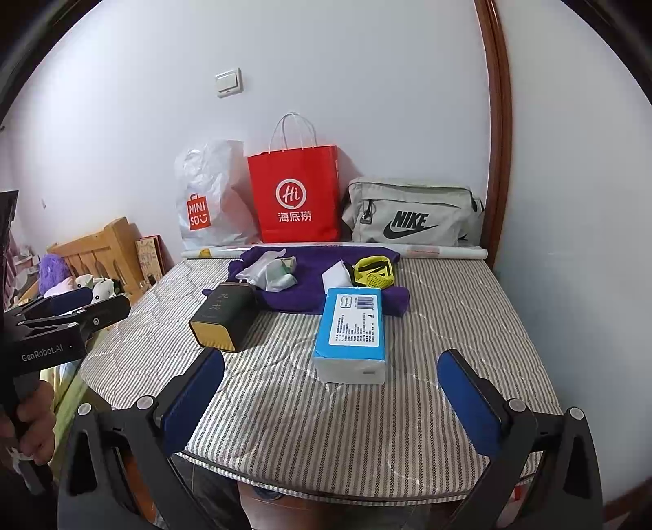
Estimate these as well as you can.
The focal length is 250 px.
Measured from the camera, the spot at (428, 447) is 23.0 cm away.
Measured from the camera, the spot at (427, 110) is 55.6 cm away.
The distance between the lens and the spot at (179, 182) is 62.3 cm.
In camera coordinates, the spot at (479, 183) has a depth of 64.8 cm.
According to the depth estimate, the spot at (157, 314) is 47.6 cm from the camera.
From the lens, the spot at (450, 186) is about 56.9 cm away.
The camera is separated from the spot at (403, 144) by 62.7 cm.
